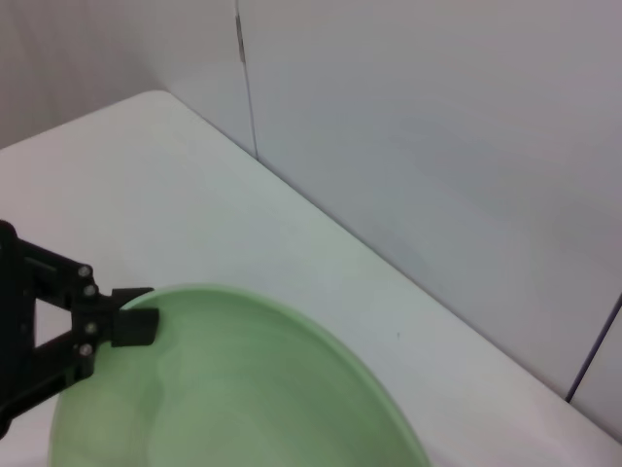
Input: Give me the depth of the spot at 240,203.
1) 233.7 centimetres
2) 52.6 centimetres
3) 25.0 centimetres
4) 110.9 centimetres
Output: 2
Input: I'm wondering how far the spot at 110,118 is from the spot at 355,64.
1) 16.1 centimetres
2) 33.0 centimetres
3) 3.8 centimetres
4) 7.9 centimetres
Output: 2
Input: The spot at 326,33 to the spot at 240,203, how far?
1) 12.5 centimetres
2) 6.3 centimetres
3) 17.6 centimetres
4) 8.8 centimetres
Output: 3
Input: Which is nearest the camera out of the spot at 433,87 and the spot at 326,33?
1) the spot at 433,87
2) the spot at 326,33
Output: 1
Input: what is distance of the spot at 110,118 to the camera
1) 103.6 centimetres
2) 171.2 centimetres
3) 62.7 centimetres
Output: 3
